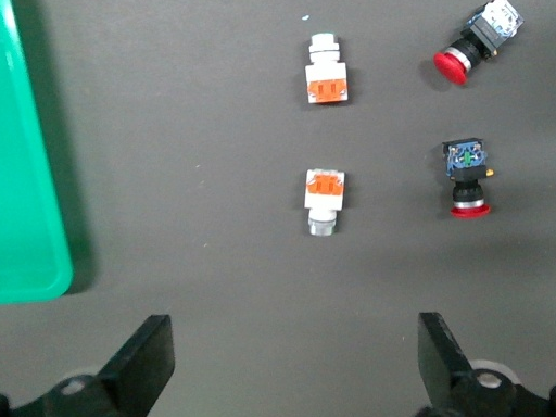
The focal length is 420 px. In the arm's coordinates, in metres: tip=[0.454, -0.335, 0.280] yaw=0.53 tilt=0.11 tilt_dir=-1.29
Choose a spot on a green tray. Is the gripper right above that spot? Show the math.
Green tray: at (22, 264)
Spot straight below the gripper: (320, 195)
Error right in the image ≈ -0.333 m
Error up in the image ≈ -0.081 m
Image right, in the arm's axes = (cos(yaw), sin(yaw)) = (cos(0.53), sin(0.53)) = (0.863, 0.506)
Image up, in the arm's axes = (-sin(yaw), cos(yaw)) = (-0.506, 0.863)
Move = error right * image right + error up * image up = -0.333 * (0.863, 0.506) + (-0.081) * (-0.506, 0.863) = (-0.246, -0.238) m
New position = tip + move = (0.454, -0.335) + (-0.246, -0.238) = (0.208, -0.573) m
Distance to move = sqrt((-0.246)^2 + (-0.238)^2) = 0.342 m
Lined up (within 0.02 m)? 0.342 >= 0.02, so no
